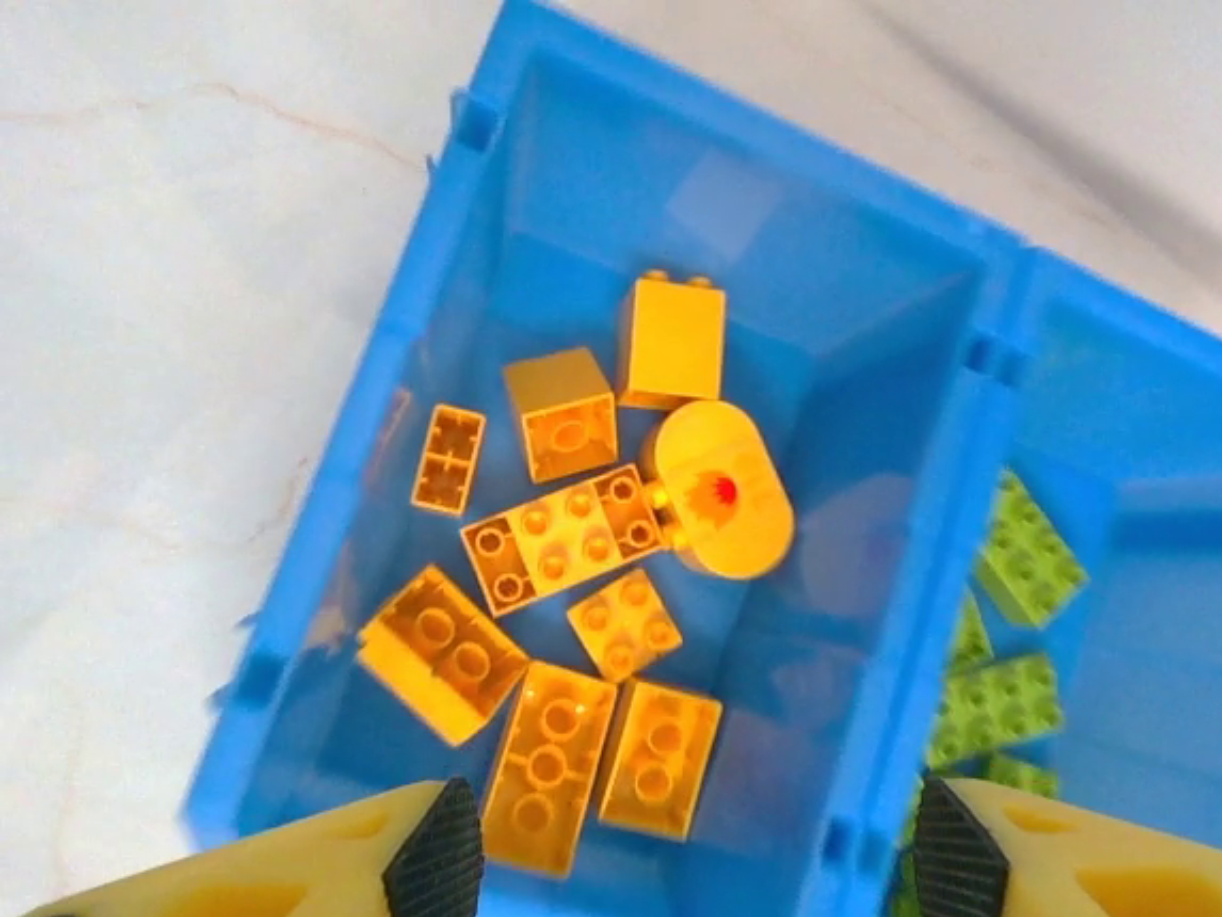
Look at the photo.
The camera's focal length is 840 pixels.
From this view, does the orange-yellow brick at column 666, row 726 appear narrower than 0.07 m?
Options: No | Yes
Yes
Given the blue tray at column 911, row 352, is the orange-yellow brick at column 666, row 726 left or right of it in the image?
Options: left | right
left
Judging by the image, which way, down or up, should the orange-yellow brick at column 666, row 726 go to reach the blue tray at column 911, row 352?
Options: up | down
up
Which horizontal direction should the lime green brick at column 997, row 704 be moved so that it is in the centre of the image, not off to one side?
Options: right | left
left
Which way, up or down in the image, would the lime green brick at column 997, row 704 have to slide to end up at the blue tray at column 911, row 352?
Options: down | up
up
